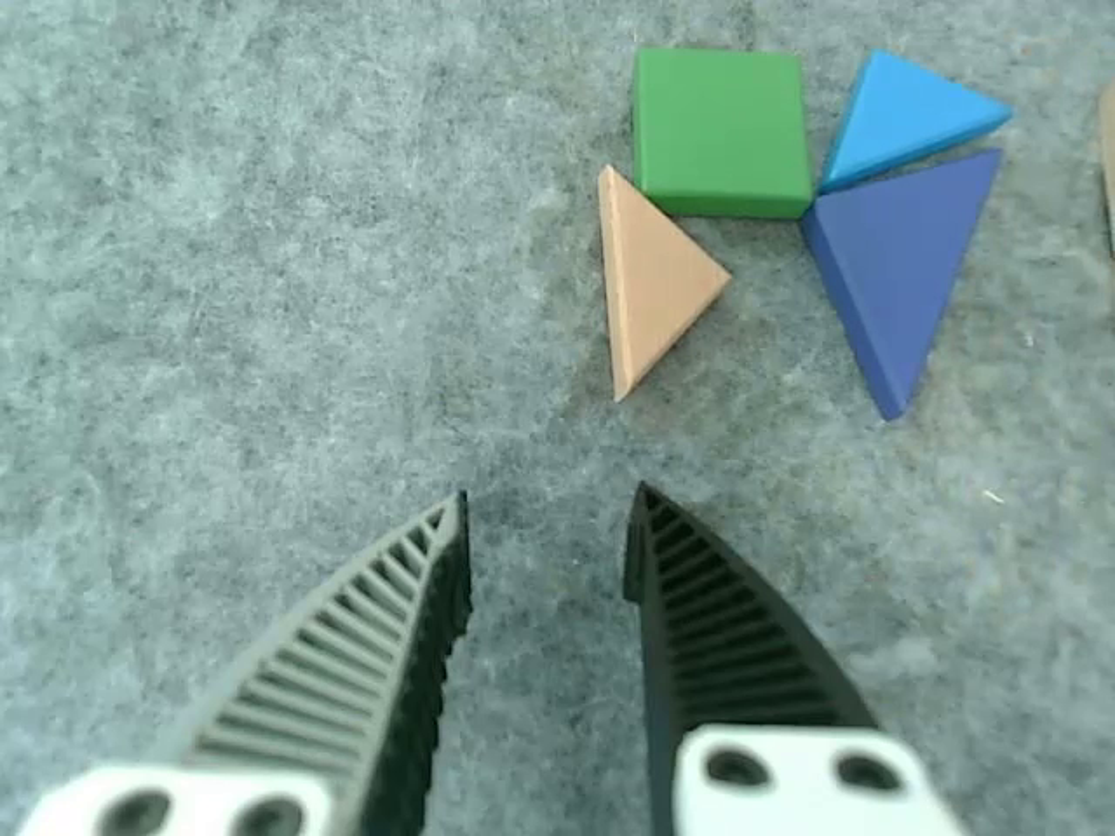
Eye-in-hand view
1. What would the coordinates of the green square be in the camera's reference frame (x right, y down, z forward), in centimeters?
[3.4, -5.5, 16.1]
